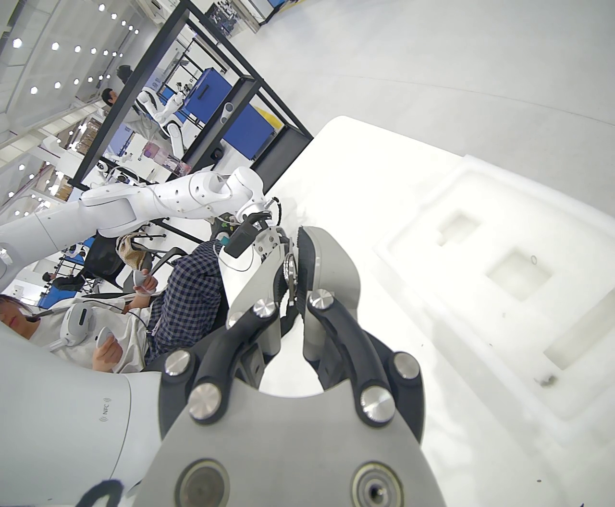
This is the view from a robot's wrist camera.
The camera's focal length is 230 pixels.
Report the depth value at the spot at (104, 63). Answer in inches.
179.1

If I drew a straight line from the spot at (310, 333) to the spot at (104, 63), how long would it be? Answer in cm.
729.5

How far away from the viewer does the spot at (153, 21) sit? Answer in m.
4.375

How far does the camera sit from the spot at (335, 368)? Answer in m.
0.076

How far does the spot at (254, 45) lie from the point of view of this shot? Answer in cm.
405.6

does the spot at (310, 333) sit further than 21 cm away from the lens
No.

